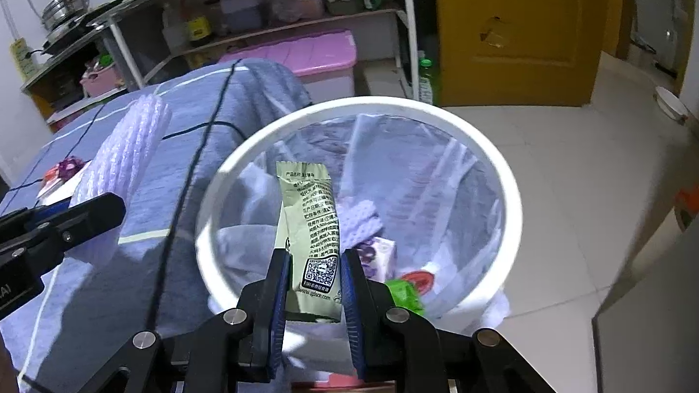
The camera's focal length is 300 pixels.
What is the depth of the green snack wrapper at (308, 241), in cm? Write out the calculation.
Actual size ≈ 2.8 cm
Endpoints: (274, 243), (339, 241)
Size in the image = sqrt((339 - 274)^2 + (243 - 241)^2) = 65 px
Depth = focal length * actual size / size in the image = 300 * 2.8 / 65 = 12.9 cm
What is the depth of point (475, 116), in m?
1.030
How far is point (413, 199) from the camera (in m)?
0.303
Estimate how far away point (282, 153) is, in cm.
30.1
